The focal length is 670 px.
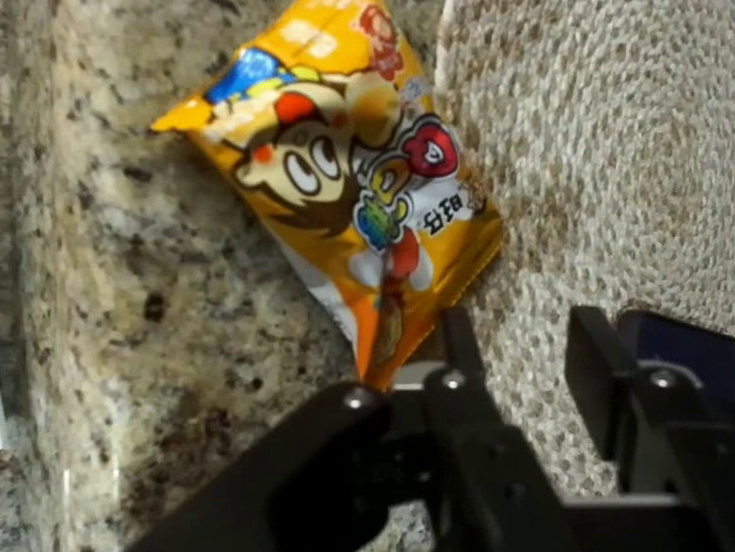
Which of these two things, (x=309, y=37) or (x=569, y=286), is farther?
(x=569, y=286)

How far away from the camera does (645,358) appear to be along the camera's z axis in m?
0.379

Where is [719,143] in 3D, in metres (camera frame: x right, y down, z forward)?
(0.248, -0.093, 0.460)

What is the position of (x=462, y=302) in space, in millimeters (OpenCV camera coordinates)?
(39, 11, 273)

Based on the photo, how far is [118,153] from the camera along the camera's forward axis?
0.583 ft

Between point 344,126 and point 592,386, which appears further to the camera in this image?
point 344,126

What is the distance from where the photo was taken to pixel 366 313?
21.9 centimetres

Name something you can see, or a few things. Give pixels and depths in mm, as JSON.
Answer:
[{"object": "woven placemat", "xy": [622, 121], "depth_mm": 362}, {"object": "counter", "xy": [118, 257], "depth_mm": 179}]

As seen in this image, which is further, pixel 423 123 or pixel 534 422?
pixel 534 422

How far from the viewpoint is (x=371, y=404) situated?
0.117m

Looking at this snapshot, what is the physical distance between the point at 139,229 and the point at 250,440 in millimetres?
72

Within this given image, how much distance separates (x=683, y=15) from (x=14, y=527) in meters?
0.439

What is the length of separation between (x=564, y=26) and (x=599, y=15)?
3.5cm

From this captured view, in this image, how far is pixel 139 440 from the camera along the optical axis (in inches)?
7.25

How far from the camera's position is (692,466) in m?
0.092

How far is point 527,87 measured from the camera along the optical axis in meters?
0.300

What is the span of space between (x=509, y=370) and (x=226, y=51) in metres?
0.179

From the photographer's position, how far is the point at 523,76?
0.299 m
